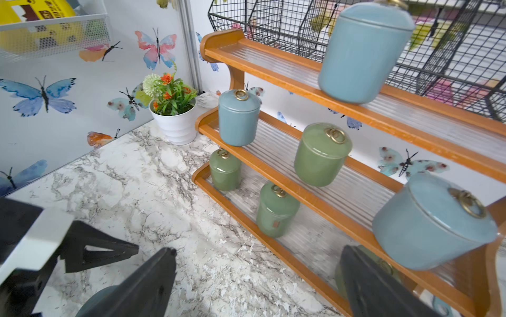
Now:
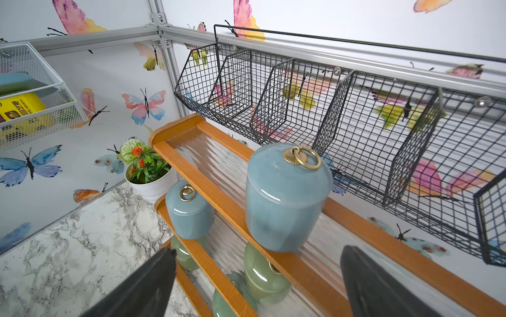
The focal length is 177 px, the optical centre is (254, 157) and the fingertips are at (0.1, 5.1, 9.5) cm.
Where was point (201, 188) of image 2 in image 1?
[269, 75]
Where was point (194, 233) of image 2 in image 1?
[243, 138]
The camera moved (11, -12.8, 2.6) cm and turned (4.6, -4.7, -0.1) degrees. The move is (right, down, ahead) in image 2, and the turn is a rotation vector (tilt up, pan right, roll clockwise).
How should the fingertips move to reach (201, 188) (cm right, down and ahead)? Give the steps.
Match in image 1: (269, 75)
Lens distortion: small, but non-square pixels can throw off triangulation
Depth by eye: about 23.3 cm
Right of the camera: about -6.9 cm
Down from the camera: about 3.8 cm
Offset = (right, down, depth) - fingertips = (-6.9, 3.8, 23.3) - (0.1, 5.1, 9.5) = (-7.0, -1.3, 13.8) cm
Between the fingers? no
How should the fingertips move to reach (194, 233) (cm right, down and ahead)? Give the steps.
Match in image 1: (243, 138)
Lens distortion: small, but non-square pixels can throw off triangulation
Depth by eye: about 30.1 cm
Right of the camera: about -10.1 cm
Down from the camera: about 12.1 cm
Offset = (right, down, depth) - fingertips = (-10.1, 12.1, 30.1) - (0.1, 5.1, 9.5) = (-10.2, 7.0, 20.6) cm
Between the fingers? no
